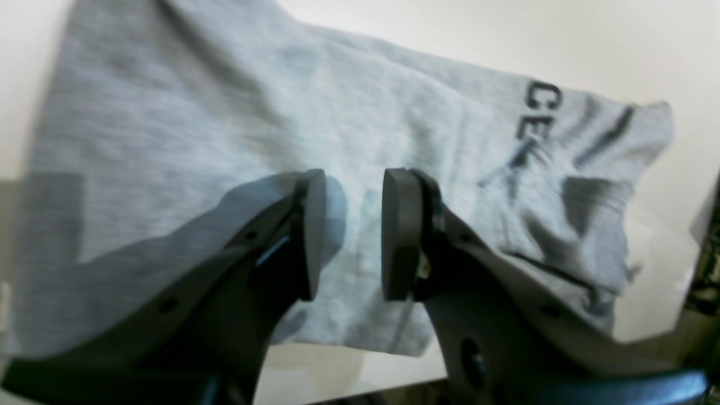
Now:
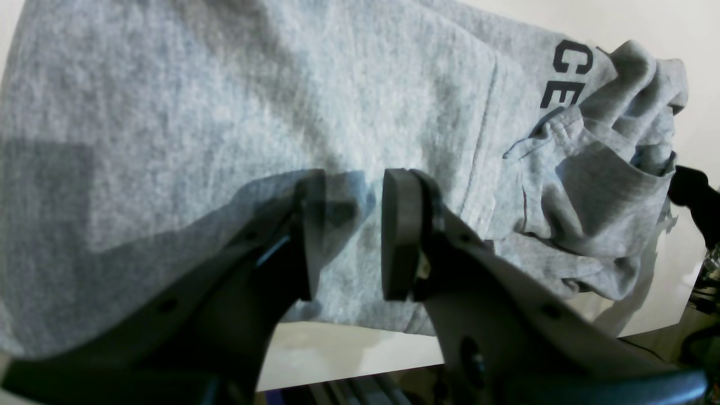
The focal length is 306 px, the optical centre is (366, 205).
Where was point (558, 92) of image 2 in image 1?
[531, 125]
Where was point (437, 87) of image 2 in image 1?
[414, 131]
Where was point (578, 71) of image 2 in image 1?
[549, 106]
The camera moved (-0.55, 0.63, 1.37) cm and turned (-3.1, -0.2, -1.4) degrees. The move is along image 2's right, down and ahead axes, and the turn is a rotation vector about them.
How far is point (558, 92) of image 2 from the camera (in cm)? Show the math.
In image 1: (531, 125)
Lens distortion: small
With the camera's turn undone = (531, 125) rotated by (3.1, 0.2, 1.4) degrees = (537, 111)
Disparity in x = 537 - 558 = -21 px
Pixels from centre = 537 - 366 = 171 px
Depth = (focal length · move right - pixels from centre · move ahead) / disparity = (306 · (-0.55) - 171 · 1.37) / (-21) = (-168.3 - 234.27) / (-21) = -402.57 / (-21) = 19.2 cm
